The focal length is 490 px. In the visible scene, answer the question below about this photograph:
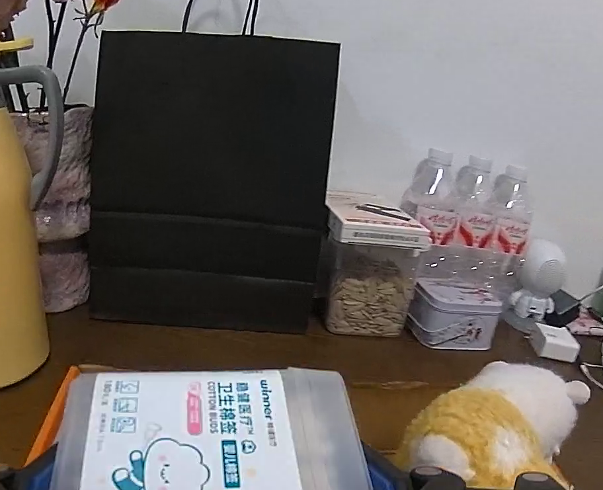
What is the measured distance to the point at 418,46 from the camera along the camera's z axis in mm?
596

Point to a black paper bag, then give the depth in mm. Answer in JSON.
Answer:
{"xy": [213, 182], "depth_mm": 506}

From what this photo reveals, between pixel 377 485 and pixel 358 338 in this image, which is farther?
pixel 358 338

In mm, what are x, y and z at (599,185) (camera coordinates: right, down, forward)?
(485, -115, 688)

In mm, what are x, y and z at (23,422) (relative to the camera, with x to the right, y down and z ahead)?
(-225, 141, 335)

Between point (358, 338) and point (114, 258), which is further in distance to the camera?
point (358, 338)

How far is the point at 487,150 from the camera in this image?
64.9 cm

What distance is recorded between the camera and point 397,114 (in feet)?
2.031

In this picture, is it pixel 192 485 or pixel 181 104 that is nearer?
pixel 192 485

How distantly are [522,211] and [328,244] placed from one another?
302mm

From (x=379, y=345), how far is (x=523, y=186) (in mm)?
312

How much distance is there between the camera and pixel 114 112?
1.553 ft

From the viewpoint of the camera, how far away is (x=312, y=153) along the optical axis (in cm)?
50.4

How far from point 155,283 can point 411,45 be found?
437 mm

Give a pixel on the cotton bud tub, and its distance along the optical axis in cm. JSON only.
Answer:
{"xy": [206, 460], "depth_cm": 10.6}

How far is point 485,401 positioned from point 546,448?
0.046 m

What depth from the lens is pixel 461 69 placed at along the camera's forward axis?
0.611 m

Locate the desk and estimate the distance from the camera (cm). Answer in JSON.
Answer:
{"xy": [444, 361], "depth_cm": 54.8}

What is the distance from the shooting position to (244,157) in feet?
1.646

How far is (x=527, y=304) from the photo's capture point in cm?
67.4
